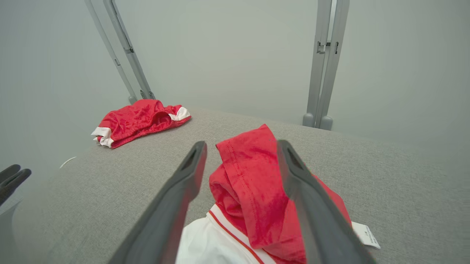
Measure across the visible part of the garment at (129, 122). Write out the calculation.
Physical span ≈ 26.1 cm
Edge pixels: (93, 135), (181, 105)
Span in the image = √((181 - 93)² + (135 - 105)²) = 93 px
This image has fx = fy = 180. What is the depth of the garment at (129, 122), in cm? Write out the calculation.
Distance from the camera = focal length × physical span / span in the image = 180 × 26.1 / 93 = 50.5 cm
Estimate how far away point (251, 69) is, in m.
0.73
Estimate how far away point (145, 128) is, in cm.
50.5
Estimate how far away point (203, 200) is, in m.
0.30
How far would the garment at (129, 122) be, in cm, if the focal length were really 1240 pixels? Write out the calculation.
Distance from the camera = focal length × physical span / span in the image = 1240 × 26.1 / 93 = 348.0 cm
